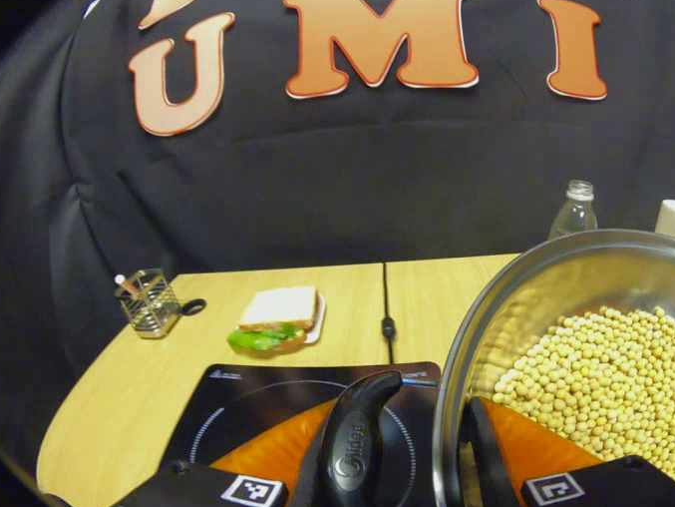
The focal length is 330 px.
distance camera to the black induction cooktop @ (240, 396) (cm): 30.0
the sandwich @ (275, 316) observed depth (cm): 44.5
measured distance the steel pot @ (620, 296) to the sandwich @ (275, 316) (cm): 40.5
